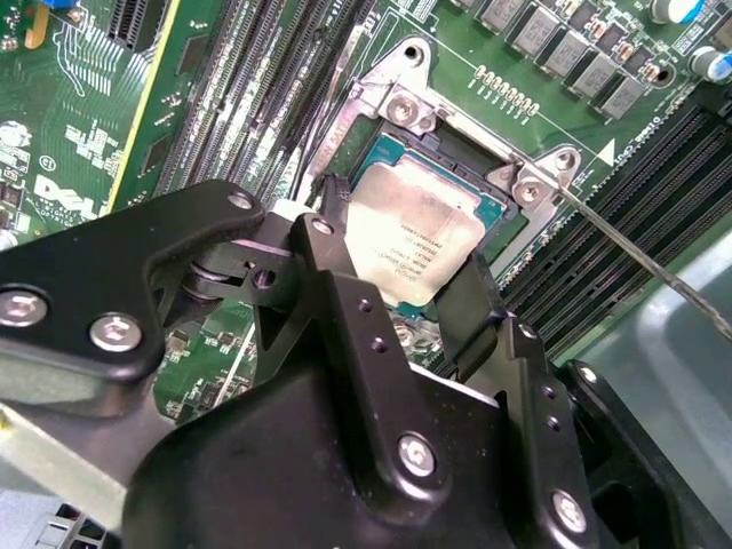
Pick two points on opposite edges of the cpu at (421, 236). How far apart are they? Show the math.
Actual size ~ 4.4 cm
Endpoints: (350, 196), (464, 260)
Apparent size = sqrt((464 - 350)**2 + (260 - 196)**2) = 131 px
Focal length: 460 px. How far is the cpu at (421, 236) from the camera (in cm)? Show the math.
Depth = focal length * actual size / apparent size = 460 * 4.4 / 131 = 15.5 cm
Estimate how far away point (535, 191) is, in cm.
14.1
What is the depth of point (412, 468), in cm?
6.2
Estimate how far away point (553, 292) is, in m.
0.16
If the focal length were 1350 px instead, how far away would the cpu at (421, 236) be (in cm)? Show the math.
Depth = focal length * actual size / apparent size = 1350 * 4.4 / 131 = 45.3 cm
